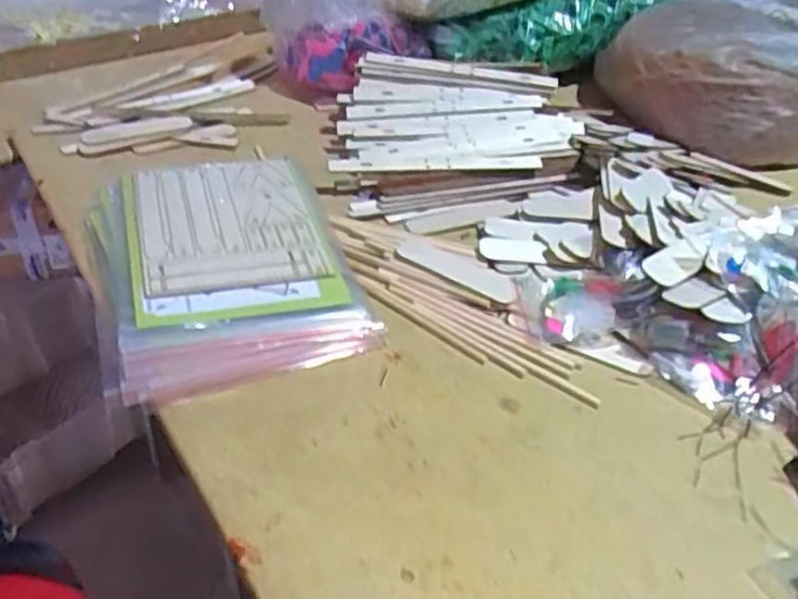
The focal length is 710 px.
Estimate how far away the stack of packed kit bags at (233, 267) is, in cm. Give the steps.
Endpoints: (105, 388), (383, 322)
Actual size ~ 21.5 cm
Size in pixels = sqrt((383 - 105)**2 + (388 - 322)**2) = 286 px
Distance from the camera = focal length * actual size / size in pixels = 710 * 21.5 / 286 = 53.4 cm
